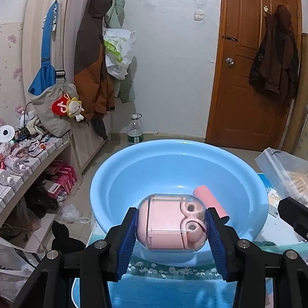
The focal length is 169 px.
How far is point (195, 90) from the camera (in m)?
1.431
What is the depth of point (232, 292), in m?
0.175
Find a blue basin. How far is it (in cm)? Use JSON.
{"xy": [107, 185], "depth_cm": 23.6}
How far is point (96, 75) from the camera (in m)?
0.785
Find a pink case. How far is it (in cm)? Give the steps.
Position in the image: (164, 224)
Opposite edges: (137, 220), (205, 224)
Size in pixels = sqrt((205 - 137)**2 + (224 - 220)**2) = 68 px
True size ~ 4.2 cm
Depth = focal length * true size / size in pixels = 169 * 4.2 / 68 = 10.4 cm
